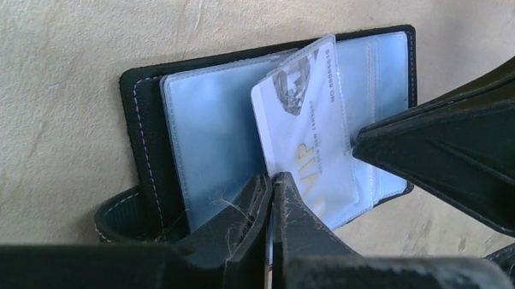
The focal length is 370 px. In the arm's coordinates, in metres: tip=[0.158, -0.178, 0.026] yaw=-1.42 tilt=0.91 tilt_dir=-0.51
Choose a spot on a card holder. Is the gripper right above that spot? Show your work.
Card holder: at (157, 194)
Spot straight below the gripper: (248, 170)
Gap right in the picture ~ -0.043 m
Gap up in the picture ~ 0.001 m
Picture right, in the arm's axes = (cos(yaw), sin(yaw)) = (cos(-1.42), sin(-1.42)) = (0.150, -0.989)
Picture up, in the arm's axes = (-sin(yaw), cos(yaw)) = (0.989, 0.150)
Move = gap right * picture right + gap up * picture up = -0.043 * (0.150, -0.989) + 0.001 * (0.989, 0.150) = (-0.005, 0.043) m
New position = tip + move = (0.158, -0.178) + (-0.005, 0.043) = (0.153, -0.135) m
Distance to move = sqrt((-0.005)**2 + 0.043**2) = 0.043 m
Lined up (within 0.02 m)? 0.043 >= 0.02, so no
